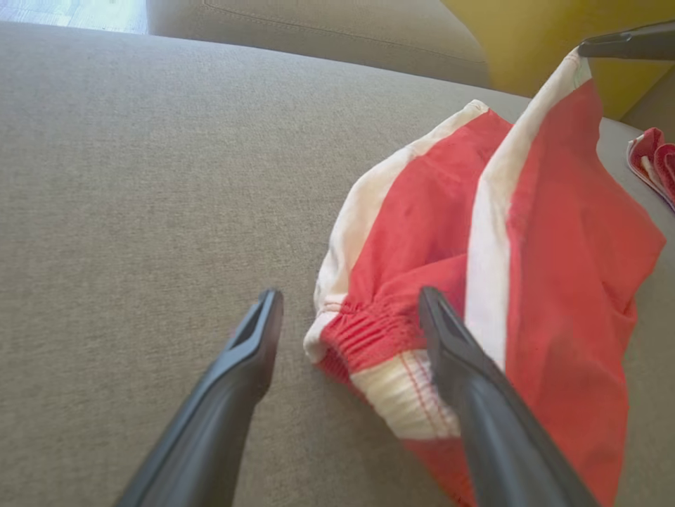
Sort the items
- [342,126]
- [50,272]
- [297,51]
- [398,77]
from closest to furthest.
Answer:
[50,272] → [342,126] → [398,77] → [297,51]

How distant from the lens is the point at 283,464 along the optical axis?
0.12 m

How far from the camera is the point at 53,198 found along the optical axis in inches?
6.02

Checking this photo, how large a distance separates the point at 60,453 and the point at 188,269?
7.4 cm

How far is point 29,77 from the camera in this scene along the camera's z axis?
198 mm

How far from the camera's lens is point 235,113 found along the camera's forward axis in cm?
22.1

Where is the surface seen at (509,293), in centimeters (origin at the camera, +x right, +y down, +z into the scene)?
(6.2, 1.5, 12.4)

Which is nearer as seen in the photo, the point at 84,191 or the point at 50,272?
the point at 50,272

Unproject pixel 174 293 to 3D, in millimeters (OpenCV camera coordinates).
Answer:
(-66, 16, 142)

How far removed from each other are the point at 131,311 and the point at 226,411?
3.42 inches

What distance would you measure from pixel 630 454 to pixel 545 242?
116 millimetres

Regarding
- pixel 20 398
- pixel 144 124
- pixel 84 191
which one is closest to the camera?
pixel 20 398

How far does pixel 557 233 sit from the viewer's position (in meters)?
0.18

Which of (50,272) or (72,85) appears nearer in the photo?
(50,272)

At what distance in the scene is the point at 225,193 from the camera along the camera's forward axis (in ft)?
0.59

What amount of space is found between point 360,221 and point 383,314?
0.06 metres

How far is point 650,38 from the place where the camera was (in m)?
0.21

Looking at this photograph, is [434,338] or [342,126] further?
[342,126]

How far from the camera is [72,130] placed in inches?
7.07

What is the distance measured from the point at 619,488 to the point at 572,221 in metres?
0.14

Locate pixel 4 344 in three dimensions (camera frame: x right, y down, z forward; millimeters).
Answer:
(-114, 31, 117)

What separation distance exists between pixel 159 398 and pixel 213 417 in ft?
0.23

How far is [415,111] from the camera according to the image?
29.0 centimetres
